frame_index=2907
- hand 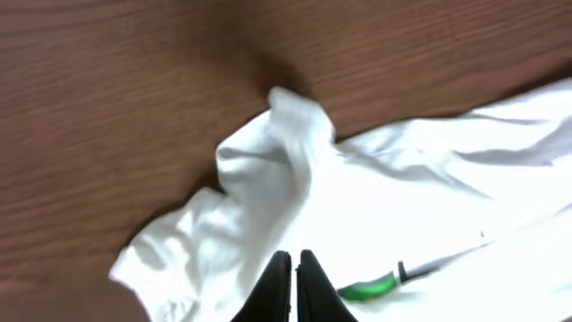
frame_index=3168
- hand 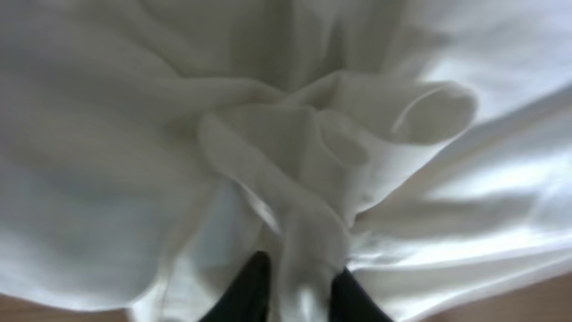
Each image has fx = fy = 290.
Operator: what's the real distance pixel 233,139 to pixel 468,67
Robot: 0.089 m
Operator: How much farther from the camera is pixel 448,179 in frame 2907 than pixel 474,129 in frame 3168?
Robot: 0.153 m
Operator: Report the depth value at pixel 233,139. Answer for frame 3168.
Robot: 0.111 m
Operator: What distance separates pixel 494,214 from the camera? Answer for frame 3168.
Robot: 0.137 m
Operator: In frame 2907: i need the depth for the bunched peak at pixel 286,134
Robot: 0.235 m
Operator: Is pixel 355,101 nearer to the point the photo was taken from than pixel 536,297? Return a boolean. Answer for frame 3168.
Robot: true
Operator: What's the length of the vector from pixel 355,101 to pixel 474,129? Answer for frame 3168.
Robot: 0.052 m
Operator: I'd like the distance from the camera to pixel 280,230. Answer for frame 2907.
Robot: 0.224 m
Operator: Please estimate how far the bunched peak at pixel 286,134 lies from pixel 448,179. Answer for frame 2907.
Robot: 0.159 m
